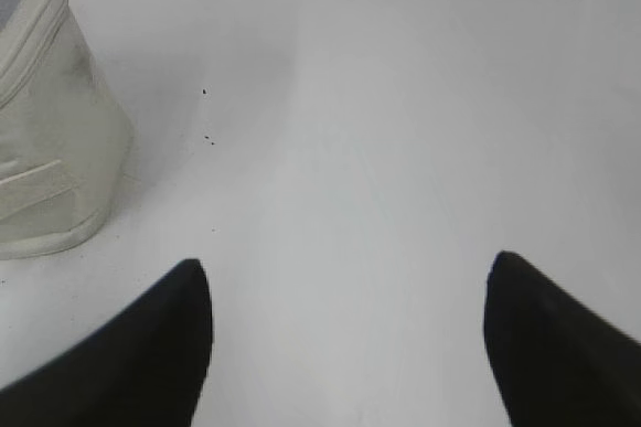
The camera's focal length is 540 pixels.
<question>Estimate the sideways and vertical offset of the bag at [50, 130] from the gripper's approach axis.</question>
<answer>18.7 cm to the left and 3.8 cm down</answer>
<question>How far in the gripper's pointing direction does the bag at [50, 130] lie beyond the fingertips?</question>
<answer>about 23.8 cm</answer>
